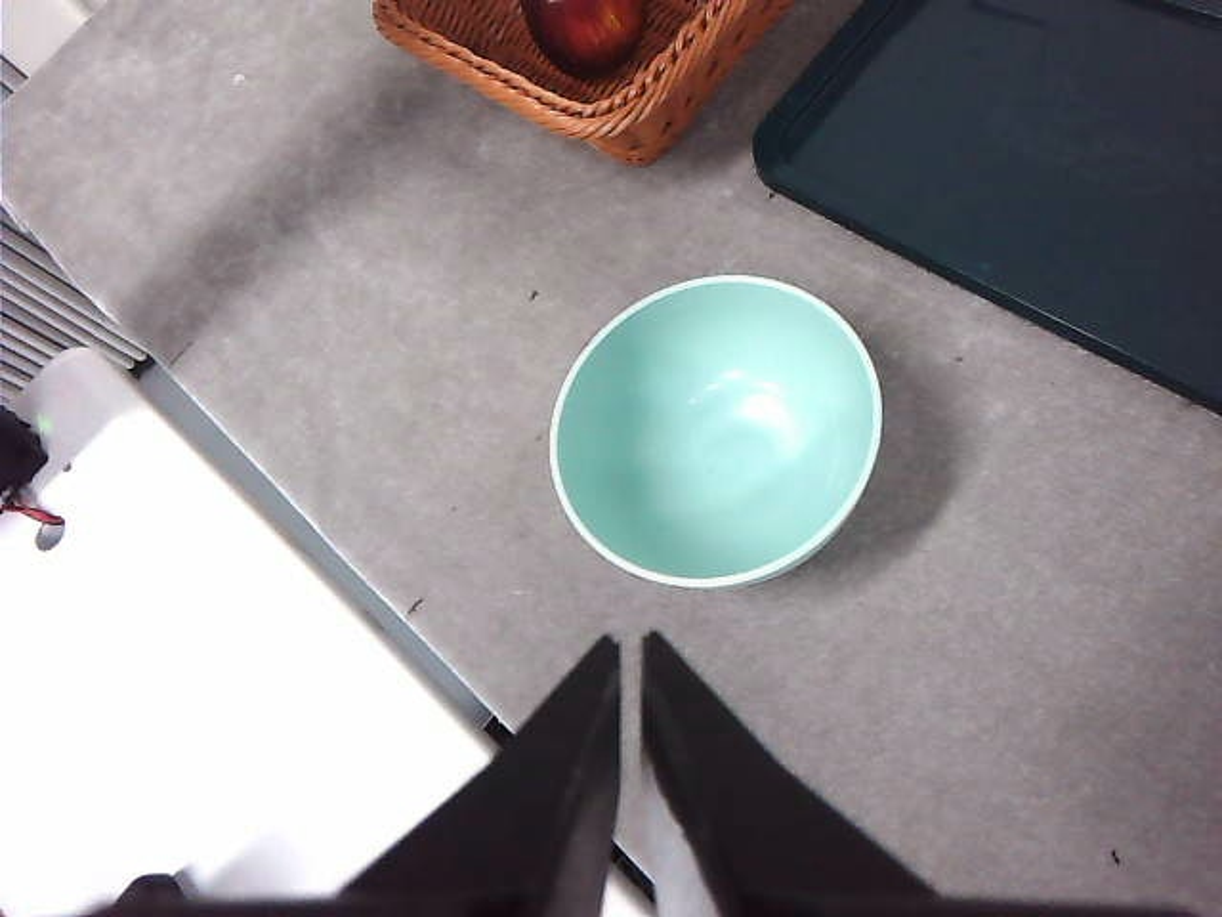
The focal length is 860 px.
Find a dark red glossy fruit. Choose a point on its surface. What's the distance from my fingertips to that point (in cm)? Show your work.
Where the fingertips would meet: pixel (633, 663), depth ≈ 12.3 cm
Dark red glossy fruit: pixel (583, 29), depth ≈ 42.1 cm
Ahead = object depth - fingertip depth = 42.1 - 12.3 = 29.8 cm
Right of the fingertips ≈ -2.2 cm
Down from the fingertips ≈ -23.7 cm
Straight-line distance = √(ahead² + right² + down²) = √(29.8² + (-2.2)² + (-23.7)²) = 38.1 cm
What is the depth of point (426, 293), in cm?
44.4
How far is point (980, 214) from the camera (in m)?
0.360
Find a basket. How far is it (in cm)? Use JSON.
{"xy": [640, 106], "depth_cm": 36.6}
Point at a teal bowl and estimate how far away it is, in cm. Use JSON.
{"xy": [716, 430], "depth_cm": 36.0}
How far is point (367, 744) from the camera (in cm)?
36.0
